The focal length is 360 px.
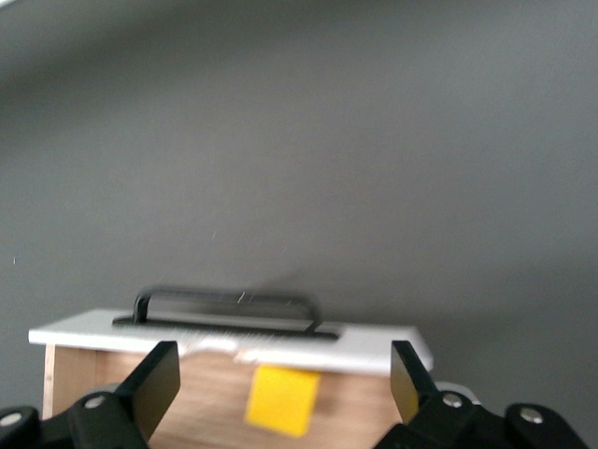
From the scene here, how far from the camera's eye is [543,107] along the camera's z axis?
41.0cm

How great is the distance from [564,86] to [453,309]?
283 millimetres

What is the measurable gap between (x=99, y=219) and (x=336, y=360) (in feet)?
1.26

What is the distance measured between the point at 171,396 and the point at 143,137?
0.41 m

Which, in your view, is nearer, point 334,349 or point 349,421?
point 334,349

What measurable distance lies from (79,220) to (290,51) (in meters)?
0.35

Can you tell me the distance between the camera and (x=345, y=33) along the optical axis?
43.6 centimetres

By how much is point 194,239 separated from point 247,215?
0.08m

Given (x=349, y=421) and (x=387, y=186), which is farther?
(x=387, y=186)

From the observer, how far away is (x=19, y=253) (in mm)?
498

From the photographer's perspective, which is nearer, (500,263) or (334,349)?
(334,349)

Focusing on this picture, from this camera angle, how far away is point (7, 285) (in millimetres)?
501

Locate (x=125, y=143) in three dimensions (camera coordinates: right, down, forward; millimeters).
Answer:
(-232, -109, 474)

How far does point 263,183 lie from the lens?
0.45 meters

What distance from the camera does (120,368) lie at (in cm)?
35.3

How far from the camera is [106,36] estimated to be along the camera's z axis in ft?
1.55

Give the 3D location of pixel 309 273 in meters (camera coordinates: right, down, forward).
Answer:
(0.010, 0.059, 0.448)

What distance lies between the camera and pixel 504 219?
418mm

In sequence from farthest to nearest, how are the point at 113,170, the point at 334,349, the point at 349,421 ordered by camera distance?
the point at 113,170 > the point at 349,421 > the point at 334,349

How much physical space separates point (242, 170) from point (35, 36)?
0.34 meters

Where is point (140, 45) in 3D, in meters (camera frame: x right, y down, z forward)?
(-0.210, -0.236, 0.469)

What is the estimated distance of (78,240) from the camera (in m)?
0.49

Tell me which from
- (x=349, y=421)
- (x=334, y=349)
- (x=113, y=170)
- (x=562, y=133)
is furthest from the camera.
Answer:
(x=113, y=170)
